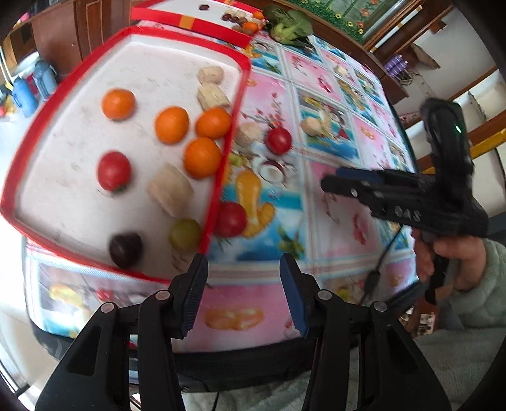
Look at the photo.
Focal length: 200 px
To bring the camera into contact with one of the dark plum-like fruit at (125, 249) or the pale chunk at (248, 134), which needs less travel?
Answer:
The dark plum-like fruit.
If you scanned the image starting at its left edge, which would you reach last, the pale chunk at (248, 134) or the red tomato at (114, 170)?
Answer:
The pale chunk.
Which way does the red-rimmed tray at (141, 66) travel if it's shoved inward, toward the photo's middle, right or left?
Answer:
Right.
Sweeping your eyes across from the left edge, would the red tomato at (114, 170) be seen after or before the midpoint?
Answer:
Before.
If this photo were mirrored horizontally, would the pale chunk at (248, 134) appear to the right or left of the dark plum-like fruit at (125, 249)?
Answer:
Left.
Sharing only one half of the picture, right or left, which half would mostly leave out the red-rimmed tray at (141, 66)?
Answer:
Right.
